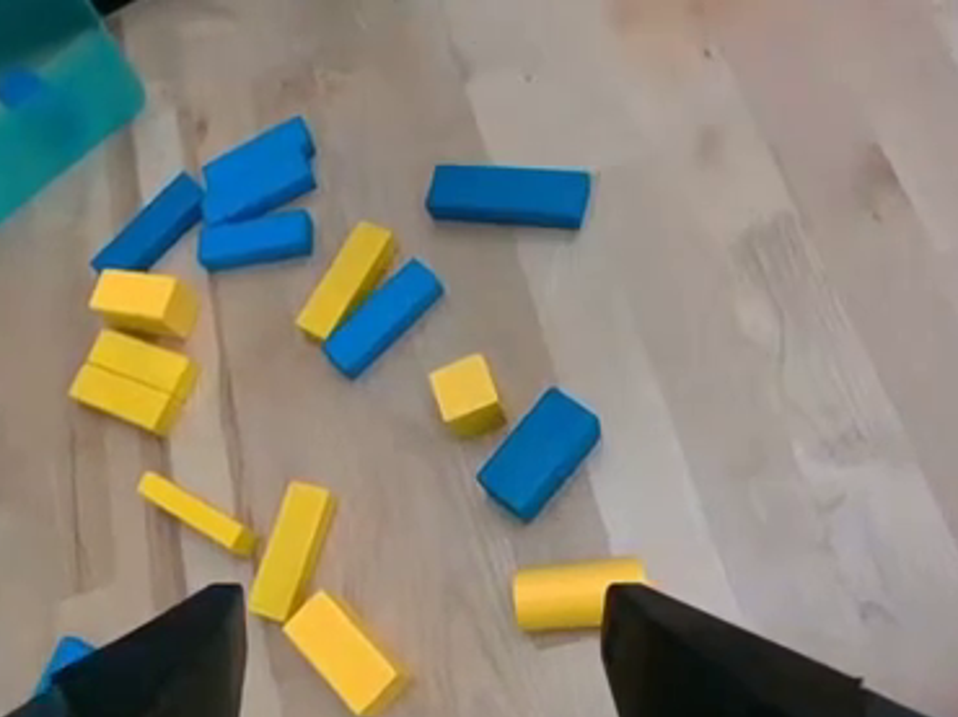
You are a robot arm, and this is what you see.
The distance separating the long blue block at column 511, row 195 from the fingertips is 41.5cm.
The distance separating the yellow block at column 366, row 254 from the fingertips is 41.4cm.
